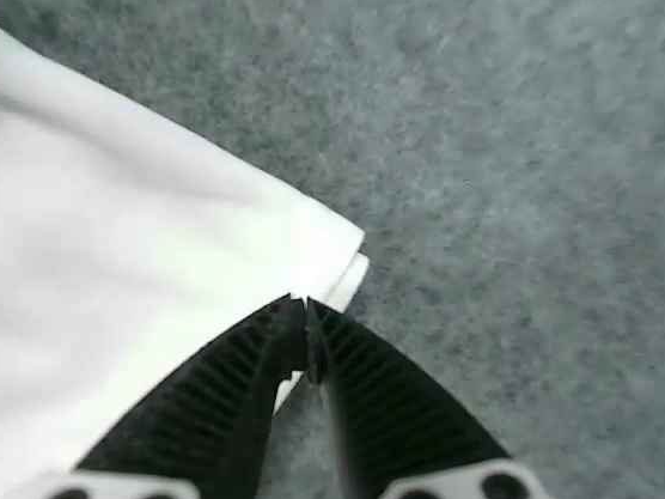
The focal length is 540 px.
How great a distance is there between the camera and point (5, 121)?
154 millimetres

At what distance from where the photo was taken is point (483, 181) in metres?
0.167

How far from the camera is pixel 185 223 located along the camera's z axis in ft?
0.537

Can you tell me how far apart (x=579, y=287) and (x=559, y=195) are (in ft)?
0.104

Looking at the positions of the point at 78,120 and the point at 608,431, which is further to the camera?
the point at 608,431

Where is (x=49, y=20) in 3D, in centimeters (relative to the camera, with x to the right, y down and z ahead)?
(-8.1, -6.6, 15.6)

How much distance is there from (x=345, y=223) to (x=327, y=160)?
19 millimetres

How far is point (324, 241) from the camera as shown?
0.536ft

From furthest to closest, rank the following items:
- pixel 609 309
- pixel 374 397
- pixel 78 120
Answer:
pixel 609 309 > pixel 78 120 > pixel 374 397

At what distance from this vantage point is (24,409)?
0.544ft

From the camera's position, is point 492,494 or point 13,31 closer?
point 492,494

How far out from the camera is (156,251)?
16.3 centimetres

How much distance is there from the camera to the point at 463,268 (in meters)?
0.172

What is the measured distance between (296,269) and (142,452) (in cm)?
8.6

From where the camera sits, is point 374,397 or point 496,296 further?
point 496,296

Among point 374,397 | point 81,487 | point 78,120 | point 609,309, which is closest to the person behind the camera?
point 81,487

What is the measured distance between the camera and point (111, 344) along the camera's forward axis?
165 mm

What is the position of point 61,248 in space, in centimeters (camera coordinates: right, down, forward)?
(-7.9, 0.0, 16.0)

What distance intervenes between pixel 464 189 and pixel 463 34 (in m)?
0.046

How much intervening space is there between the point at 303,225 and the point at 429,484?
98 mm

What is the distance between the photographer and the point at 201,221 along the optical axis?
0.164 m

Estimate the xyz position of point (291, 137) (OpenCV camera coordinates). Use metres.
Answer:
(-0.012, -0.033, 0.159)

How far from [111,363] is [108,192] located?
0.168 feet
